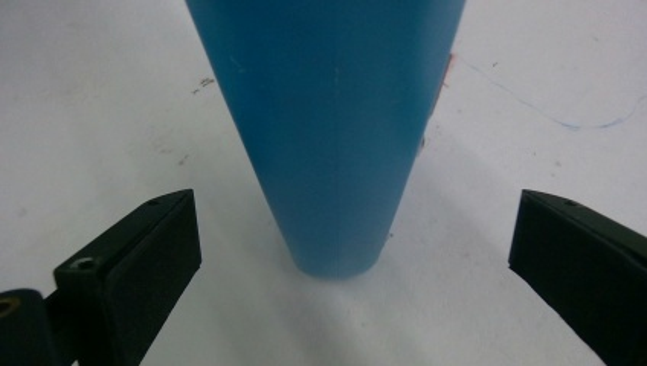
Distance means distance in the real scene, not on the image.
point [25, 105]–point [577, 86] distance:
35 cm.
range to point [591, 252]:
7 cm.
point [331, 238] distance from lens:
11 cm.
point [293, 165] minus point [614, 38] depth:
-13 cm.
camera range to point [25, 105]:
21 cm.
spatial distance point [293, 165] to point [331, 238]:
4 cm.
